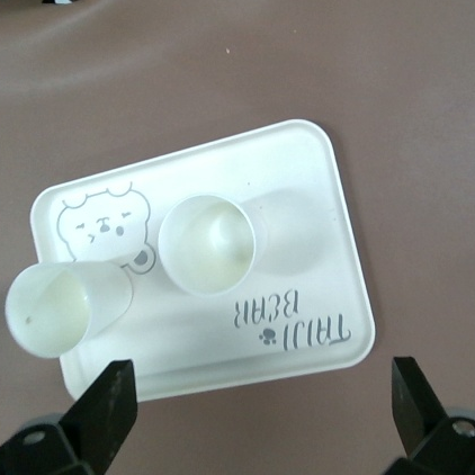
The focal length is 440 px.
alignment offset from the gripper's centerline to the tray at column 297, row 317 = Right 1.8 centimeters / down 6.7 centimeters.
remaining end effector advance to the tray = 22.2 centimeters.
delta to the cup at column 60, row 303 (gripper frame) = Left 18.1 centimeters / down 4.4 centimeters / forward 19.6 centimeters.
